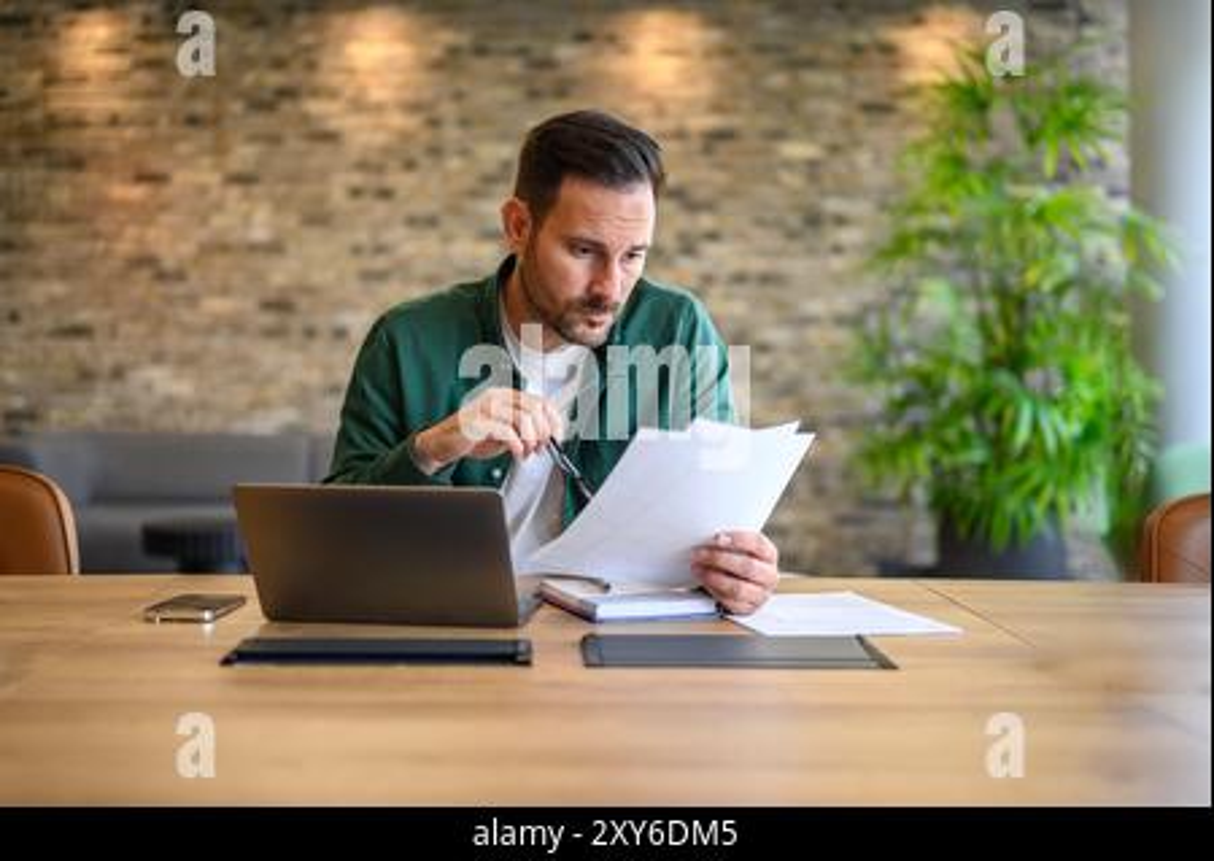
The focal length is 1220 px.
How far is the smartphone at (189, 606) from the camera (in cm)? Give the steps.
Opposite edges: (145, 608), (240, 608)
True size parallel to the image plane ≈ 9.9 cm
Size in the image = 240 - 145 = 95 px
Depth = focal length · true size / size in the image = 1220 · 9.9 / 95 = 127.1 cm
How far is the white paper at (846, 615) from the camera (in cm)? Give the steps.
Opposite edges: (735, 621), (945, 622)
True size parallel to the image plane ≈ 21.6 cm
Size in the image = √((945 - 735)² + (622 - 621)²) = 210 px
Depth = focal length · true size / size in the image = 1220 · 21.6 / 210 = 125.5 cm
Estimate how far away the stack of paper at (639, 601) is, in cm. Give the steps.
Opposite edges: (539, 596), (719, 612)
True size parallel to the image plane ≈ 19.0 cm
Size in the image = √((719 - 539)² + (612 - 596)²) = 181 px
Depth = focal length · true size / size in the image = 1220 · 19.0 / 181 = 128.1 cm
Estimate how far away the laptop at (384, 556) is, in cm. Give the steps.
Opposite edges: (244, 550), (512, 558)
True size parallel to the image plane ≈ 25.4 cm
Size in the image = √((512 - 244)² + (558 - 550)²) = 268 px
Depth = focal length · true size / size in the image = 1220 · 25.4 / 268 = 115.6 cm
